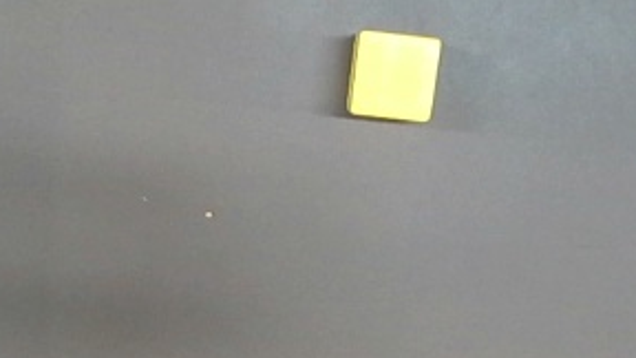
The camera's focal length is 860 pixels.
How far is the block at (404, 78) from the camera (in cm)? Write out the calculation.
Real span ≈ 5.3 cm
Opposite edges: (350, 72), (438, 82)
Span in the image = √((438 - 350)² + (82 - 72)²) = 89 px
Depth = focal length × real span / span in the image = 860 × 5.3 / 89 = 51.2 cm
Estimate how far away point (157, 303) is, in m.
0.60
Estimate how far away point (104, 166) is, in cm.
57.9
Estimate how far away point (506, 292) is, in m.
0.59
